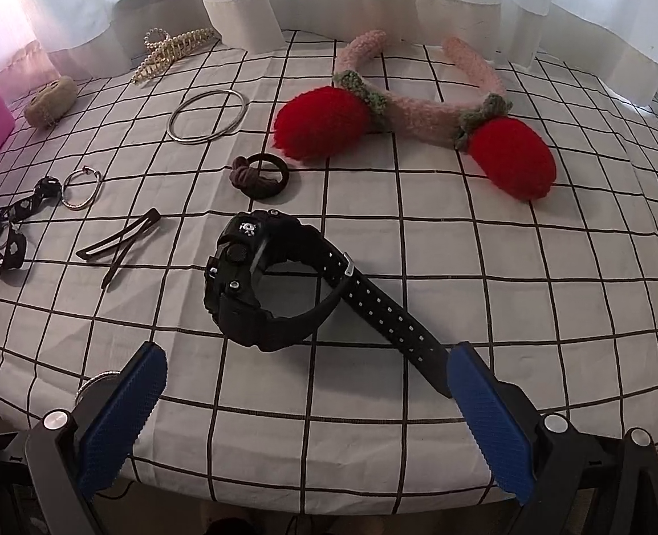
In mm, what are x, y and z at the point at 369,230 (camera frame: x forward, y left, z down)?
(201, -24, -21)

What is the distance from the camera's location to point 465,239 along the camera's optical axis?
195 millimetres

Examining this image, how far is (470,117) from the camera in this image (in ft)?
0.666

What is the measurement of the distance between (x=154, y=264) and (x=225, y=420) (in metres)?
0.105

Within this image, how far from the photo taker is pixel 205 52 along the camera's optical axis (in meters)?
0.319

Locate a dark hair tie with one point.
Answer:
(260,176)

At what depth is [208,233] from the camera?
0.663 ft

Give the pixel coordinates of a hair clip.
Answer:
(123,244)

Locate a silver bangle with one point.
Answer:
[207, 117]

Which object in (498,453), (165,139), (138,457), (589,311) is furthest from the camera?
(165,139)

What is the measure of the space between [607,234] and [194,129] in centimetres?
32.9

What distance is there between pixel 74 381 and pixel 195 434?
8.9 cm

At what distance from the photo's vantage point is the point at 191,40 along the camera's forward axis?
0.311 metres

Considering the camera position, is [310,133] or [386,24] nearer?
[310,133]

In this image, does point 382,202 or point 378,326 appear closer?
point 378,326

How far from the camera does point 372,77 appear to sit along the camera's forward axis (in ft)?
0.896

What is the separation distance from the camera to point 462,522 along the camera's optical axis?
0.668 m

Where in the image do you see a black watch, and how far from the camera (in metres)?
(271, 290), 0.187 metres

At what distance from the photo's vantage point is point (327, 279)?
179 mm

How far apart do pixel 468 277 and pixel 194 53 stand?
0.366 meters

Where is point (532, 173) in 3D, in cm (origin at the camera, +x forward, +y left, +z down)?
(18.8, -12.9, -5.7)
